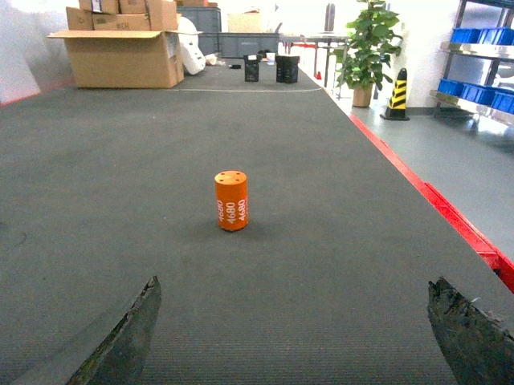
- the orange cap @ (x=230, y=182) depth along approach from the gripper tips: 0.310 metres
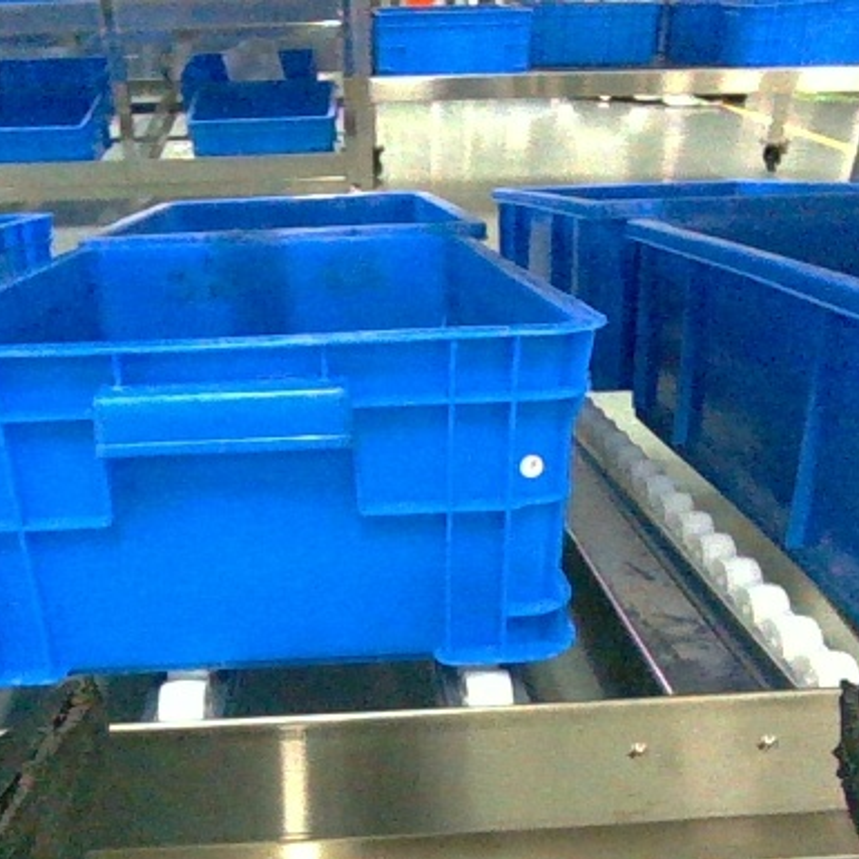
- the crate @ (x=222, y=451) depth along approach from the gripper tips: 0.262 metres
